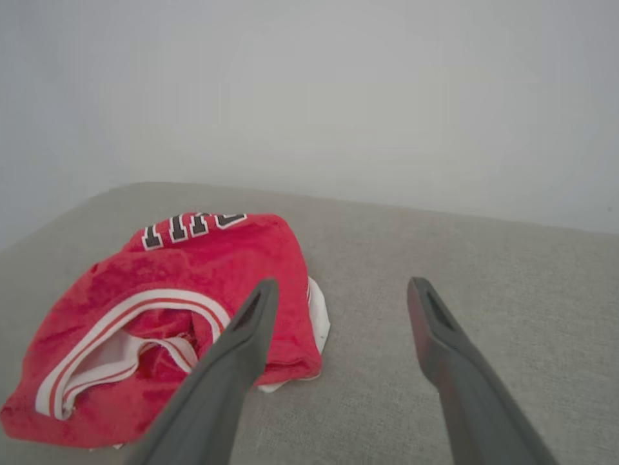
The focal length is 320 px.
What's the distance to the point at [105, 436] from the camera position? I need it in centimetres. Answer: Roughly 21.4 centimetres.
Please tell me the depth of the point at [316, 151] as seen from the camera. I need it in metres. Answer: Depth: 0.606 metres.
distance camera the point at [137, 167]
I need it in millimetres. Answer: Estimated at 851 millimetres.
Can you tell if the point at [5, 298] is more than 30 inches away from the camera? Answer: No
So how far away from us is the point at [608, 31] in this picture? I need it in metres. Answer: I'd say 0.345 metres.
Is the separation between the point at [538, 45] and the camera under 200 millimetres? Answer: No
